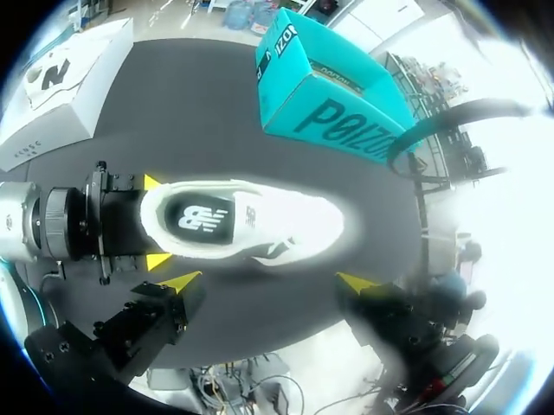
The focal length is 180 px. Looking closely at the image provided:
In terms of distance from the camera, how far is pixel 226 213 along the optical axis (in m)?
0.230

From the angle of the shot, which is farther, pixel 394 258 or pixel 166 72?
pixel 394 258

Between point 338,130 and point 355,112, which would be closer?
point 355,112

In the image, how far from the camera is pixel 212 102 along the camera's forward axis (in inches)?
11.07

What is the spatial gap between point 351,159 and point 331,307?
1.139 ft

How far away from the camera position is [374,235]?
16.19 inches

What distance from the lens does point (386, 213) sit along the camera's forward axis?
1.479ft

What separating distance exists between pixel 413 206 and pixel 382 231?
29.9 centimetres

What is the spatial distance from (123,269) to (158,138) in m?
0.200

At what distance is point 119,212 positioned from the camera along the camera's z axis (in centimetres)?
19.8

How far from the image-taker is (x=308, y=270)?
313 mm

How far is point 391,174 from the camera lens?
501 millimetres

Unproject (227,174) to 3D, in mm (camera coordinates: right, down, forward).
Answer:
(-68, -55, 277)

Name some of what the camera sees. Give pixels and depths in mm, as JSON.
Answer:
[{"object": "shoe", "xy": [251, 220], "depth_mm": 183}]

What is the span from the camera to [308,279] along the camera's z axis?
31.1cm

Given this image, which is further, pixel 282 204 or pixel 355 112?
pixel 355 112

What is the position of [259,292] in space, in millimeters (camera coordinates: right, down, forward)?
(-18, 132, 270)

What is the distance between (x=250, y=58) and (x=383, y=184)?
50.0 centimetres
